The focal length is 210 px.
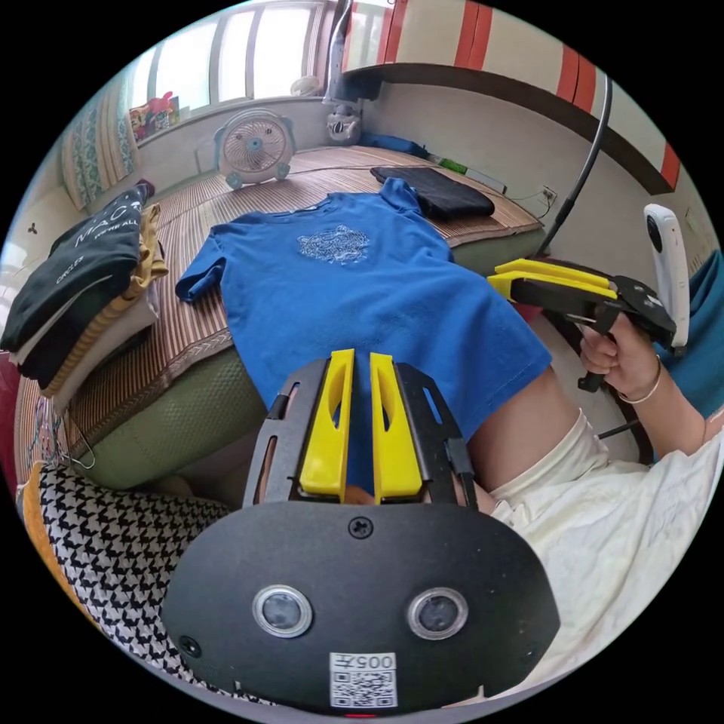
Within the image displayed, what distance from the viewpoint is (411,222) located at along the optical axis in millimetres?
440

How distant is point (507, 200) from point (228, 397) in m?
1.438

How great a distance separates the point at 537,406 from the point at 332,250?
0.427 meters

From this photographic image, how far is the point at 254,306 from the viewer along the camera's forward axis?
0.940 ft

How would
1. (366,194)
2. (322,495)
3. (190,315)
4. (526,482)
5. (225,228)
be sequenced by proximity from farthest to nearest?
1. (366,194)
2. (225,228)
3. (190,315)
4. (526,482)
5. (322,495)

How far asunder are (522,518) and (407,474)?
0.222m

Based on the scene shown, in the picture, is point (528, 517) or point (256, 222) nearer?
point (528, 517)

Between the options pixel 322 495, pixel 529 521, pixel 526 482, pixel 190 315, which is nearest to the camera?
pixel 322 495

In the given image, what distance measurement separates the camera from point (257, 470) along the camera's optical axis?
64 millimetres

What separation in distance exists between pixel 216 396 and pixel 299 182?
778 millimetres

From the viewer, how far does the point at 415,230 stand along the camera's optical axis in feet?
1.395

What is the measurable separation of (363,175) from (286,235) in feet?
1.803

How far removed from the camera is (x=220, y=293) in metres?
0.303

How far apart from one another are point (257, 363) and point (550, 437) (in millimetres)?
371

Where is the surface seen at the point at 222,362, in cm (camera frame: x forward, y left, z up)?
(26.5, 21.0, 0.6)

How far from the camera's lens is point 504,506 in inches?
7.46

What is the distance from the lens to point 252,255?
345 millimetres

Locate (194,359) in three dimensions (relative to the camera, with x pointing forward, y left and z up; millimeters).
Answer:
(242, 246, 10)

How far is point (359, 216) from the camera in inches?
17.56

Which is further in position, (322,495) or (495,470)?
(495,470)

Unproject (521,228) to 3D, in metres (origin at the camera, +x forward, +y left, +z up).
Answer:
(0.604, -0.620, 0.552)

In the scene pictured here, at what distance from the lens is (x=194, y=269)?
289mm

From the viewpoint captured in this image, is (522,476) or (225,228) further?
(225,228)
